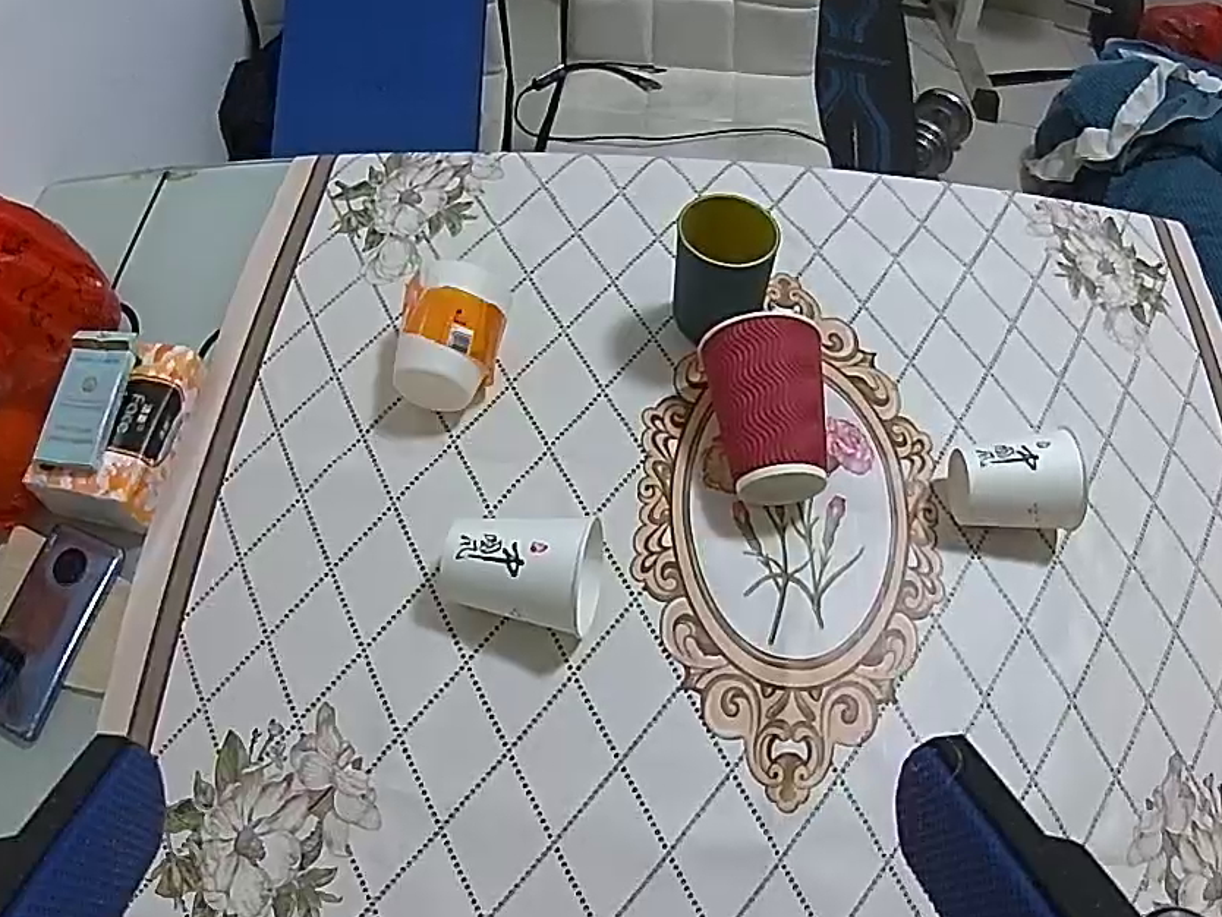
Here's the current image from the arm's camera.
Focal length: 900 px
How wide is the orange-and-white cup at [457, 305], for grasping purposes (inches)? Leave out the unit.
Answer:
2.7
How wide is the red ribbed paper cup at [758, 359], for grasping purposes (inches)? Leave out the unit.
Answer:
2.9
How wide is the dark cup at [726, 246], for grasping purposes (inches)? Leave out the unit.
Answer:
2.6
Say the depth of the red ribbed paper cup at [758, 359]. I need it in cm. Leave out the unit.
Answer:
57.9
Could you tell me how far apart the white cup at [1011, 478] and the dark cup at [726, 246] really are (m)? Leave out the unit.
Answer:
0.261
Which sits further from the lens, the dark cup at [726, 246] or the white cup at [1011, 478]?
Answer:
dark cup
